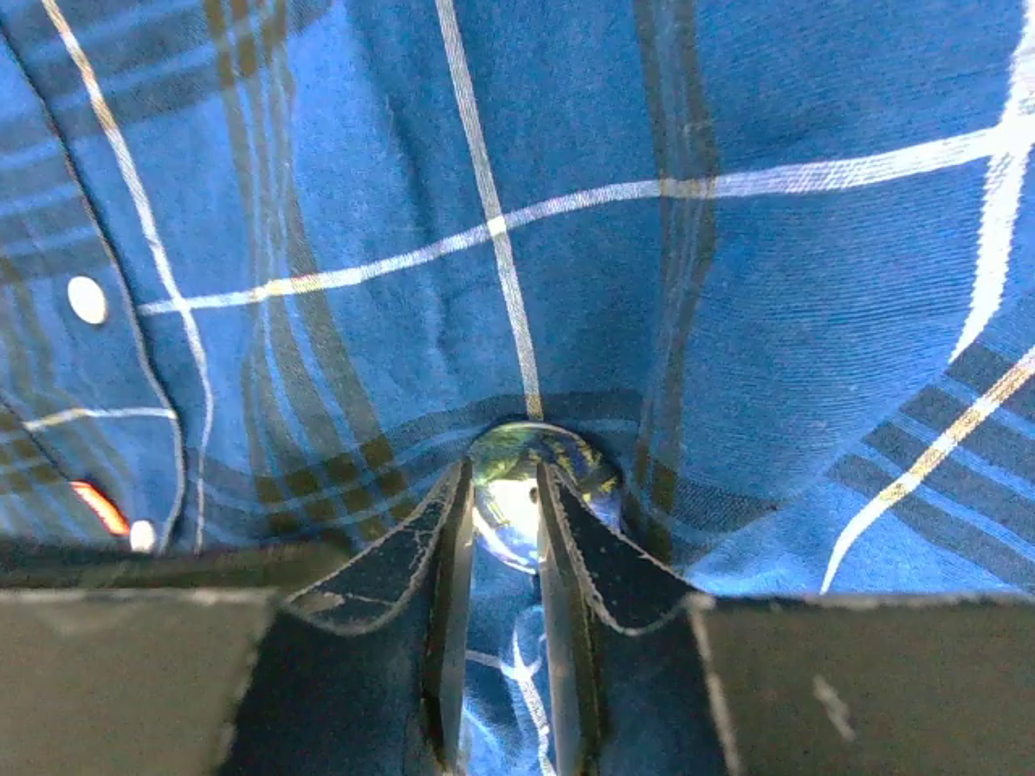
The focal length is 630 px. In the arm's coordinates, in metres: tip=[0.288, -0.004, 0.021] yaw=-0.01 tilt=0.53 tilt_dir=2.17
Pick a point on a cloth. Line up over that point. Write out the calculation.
Cloth: at (709, 235)
Spot straight below the gripper: (506, 477)
Error right in the picture: about 0.039 m
Error up in the picture: about 0.064 m
Picture right, in the arm's axes = (cos(yaw), sin(yaw)) = (cos(-0.01), sin(-0.01)) = (1.000, -0.010)
Picture up, in the arm's axes = (-sin(yaw), cos(yaw)) = (0.010, 1.000)
Move = error right * picture right + error up * picture up = 0.039 * (1.000, -0.010) + 0.064 * (0.010, 1.000) = (0.040, 0.064) m
Target = tip + move = (0.288, -0.004) + (0.040, 0.064) = (0.328, 0.060) m
Length of the move = sqrt(0.040^2 + 0.064^2) = 0.075 m
Lined up before the move (within 0.02 m)? 0.075 >= 0.02, so no
